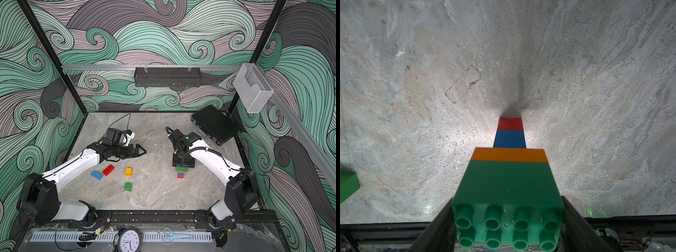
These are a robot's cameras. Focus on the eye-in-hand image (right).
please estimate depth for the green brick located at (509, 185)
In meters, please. ~0.09m
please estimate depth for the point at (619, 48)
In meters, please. ~0.17m
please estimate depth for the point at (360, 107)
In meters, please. ~0.20m
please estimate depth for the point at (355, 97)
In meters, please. ~0.19m
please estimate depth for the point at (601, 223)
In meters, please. ~0.27m
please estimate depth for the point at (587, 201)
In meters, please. ~0.26m
